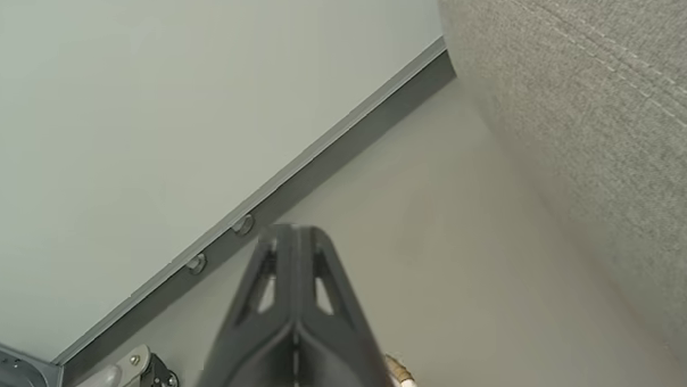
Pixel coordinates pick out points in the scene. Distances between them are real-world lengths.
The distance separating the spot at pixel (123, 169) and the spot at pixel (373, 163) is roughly 33.1 centimeters.
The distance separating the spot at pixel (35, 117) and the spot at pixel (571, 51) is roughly 57.7 centimeters.
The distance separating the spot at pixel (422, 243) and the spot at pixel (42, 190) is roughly 47.4 centimeters.
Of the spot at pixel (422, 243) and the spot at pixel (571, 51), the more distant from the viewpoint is the spot at pixel (422, 243).
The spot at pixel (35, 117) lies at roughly 60.5 centimeters from the camera.
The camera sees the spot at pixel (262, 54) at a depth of 64.3 centimeters.
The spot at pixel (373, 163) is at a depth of 76.6 centimeters.
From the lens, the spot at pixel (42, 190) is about 66.3 centimeters away.
